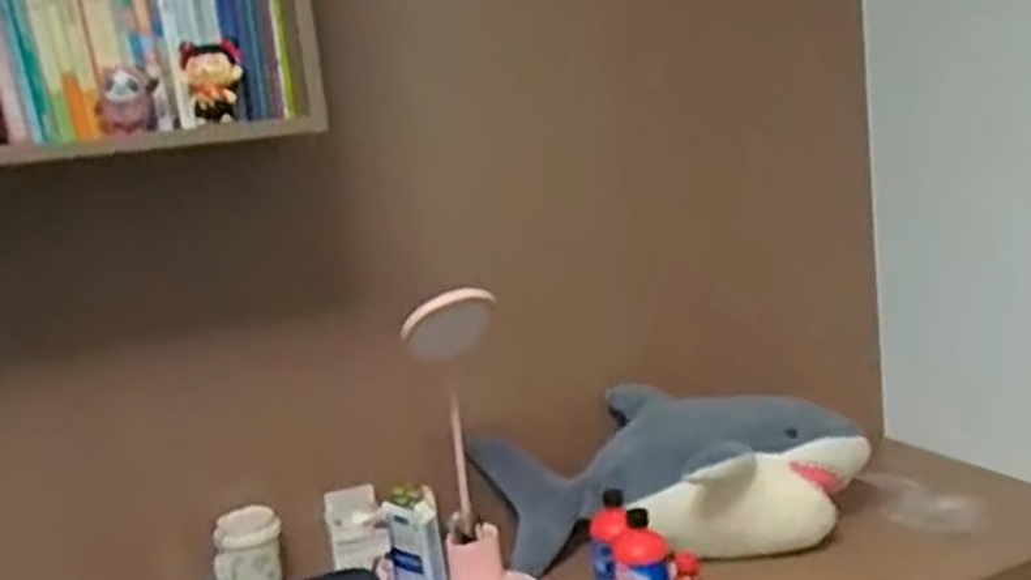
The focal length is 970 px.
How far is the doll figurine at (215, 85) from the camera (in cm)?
111.1
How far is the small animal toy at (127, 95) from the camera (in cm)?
108.7
